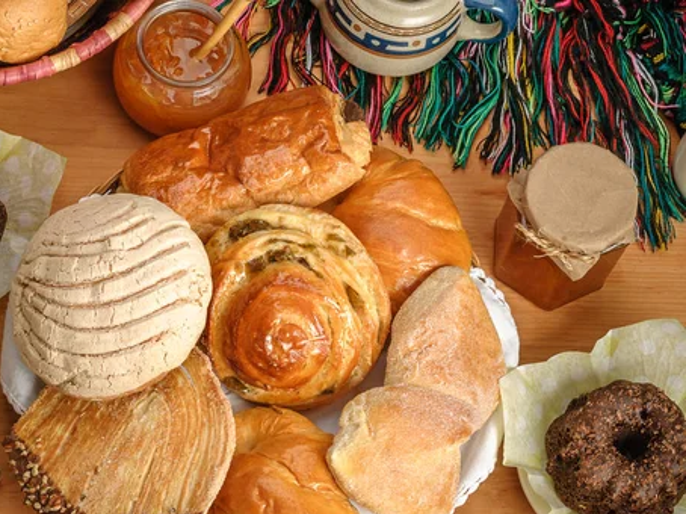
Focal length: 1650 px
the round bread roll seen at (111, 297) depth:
34.0 inches
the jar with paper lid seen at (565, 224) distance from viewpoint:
36.0 inches
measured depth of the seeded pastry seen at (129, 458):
34.7 inches
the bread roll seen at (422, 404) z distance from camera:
34.8 inches
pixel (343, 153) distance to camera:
36.6 inches
